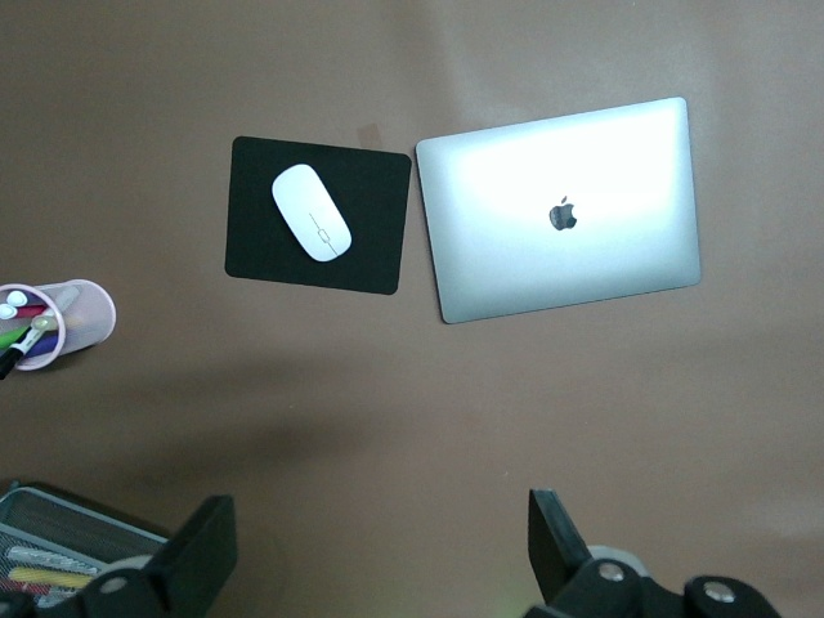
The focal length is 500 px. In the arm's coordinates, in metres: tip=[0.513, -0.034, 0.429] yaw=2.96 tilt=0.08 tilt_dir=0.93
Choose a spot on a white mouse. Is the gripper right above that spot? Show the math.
White mouse: pixel (313, 218)
Spot straight below the gripper: (421, 307)
Gap right in the picture ~ -0.119 m
Gap up in the picture ~ 0.106 m
Picture right, in the arm's axes = (cos(yaw), sin(yaw)) = (cos(2.96), sin(2.96)) = (-0.984, 0.181)
Picture up, in the arm's axes = (-sin(yaw), cos(yaw)) = (-0.181, -0.984)
Move = gap right * picture right + gap up * picture up = -0.119 * (-0.984, 0.181) + 0.106 * (-0.181, -0.984) = (0.098, -0.126) m
Target = tip + move = (0.513, -0.034) + (0.098, -0.126) = (0.611, -0.160) m
Length of the move = sqrt(0.098**2 + (-0.126)**2) = 0.160 m
Lined up (within 0.02 m)? 0.160 >= 0.02, so no
